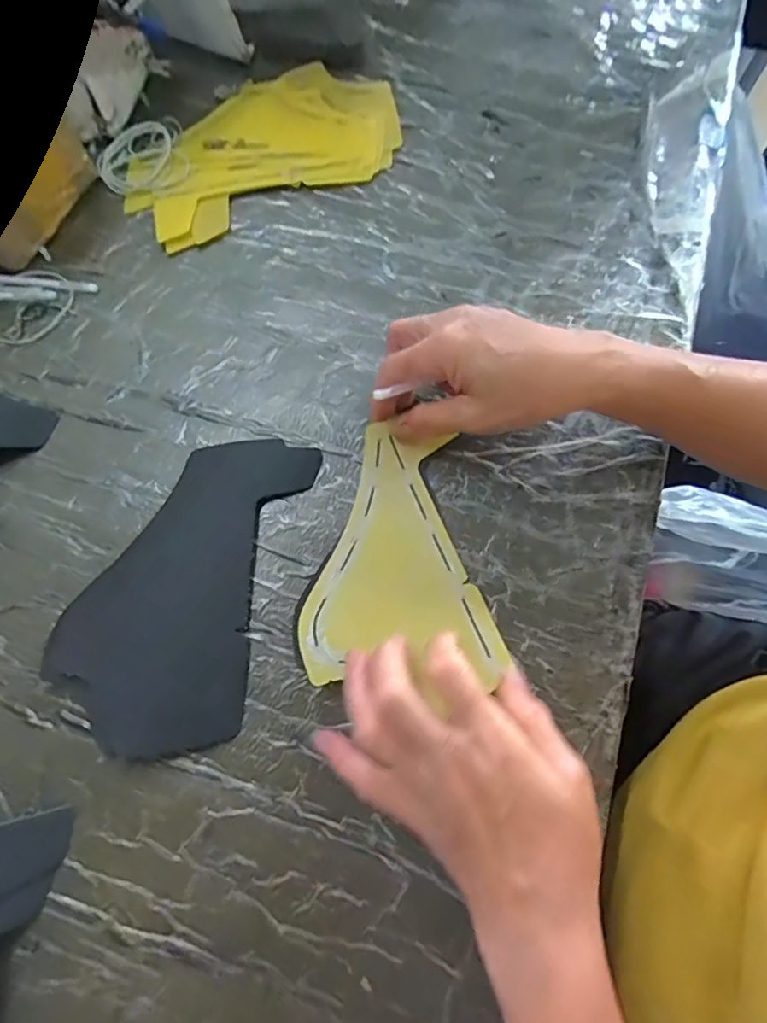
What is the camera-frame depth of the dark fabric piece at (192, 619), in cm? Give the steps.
Edges: (229, 442), (129, 761)
Actual size across the view: about 20.1 cm
Size in the image = sqrt((229 - 129)^2 + (761 - 442)^2) = 334 px
Focal length: about 550 px
Depth = focal length * actual size / size in the image = 550 * 20.1 / 334 = 33.1 cm
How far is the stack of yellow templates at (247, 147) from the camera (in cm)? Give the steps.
Edges: (124, 205), (395, 102)
Actual size across the view: about 23.1 cm
Size in the image = sqrt((395 - 124)^2 + (205 - 102)^2) = 290 px
Depth = focal length * actual size / size in the image = 550 * 23.1 / 290 = 43.8 cm
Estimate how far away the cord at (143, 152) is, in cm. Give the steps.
Edges: (99, 178), (183, 160)
Actual size across the view: about 6.8 cm
Size in the image = sqrt((183 - 99)^2 + (178 - 160)^2) = 86 px
Depth = focal length * actual size / size in the image = 550 * 6.8 / 86 = 43.5 cm
